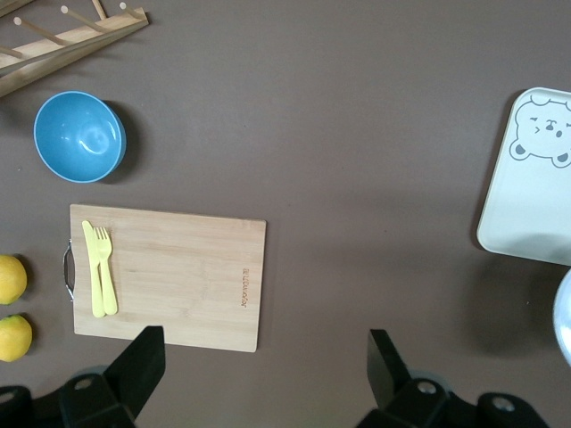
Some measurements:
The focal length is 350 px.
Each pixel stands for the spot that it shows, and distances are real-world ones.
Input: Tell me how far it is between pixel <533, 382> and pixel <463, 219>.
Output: Approx. 33.5 centimeters
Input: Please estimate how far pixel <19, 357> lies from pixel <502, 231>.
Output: Approx. 86.4 centimeters
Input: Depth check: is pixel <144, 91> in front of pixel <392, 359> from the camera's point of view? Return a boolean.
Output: False
